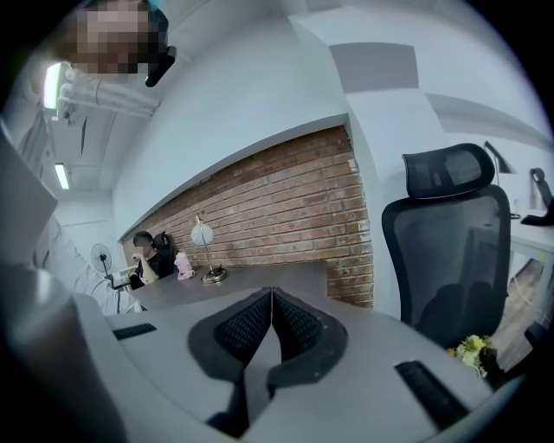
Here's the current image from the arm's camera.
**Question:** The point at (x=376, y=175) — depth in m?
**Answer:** 0.390

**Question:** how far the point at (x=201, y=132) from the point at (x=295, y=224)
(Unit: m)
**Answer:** 0.873

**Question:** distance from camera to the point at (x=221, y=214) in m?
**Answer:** 0.878

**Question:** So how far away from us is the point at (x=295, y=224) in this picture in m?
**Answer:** 0.702

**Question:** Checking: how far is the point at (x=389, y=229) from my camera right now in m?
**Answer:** 0.302

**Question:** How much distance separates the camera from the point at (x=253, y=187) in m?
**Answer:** 0.767

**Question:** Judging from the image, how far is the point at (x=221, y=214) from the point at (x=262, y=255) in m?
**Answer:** 0.411

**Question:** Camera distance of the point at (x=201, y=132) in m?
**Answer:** 0.710

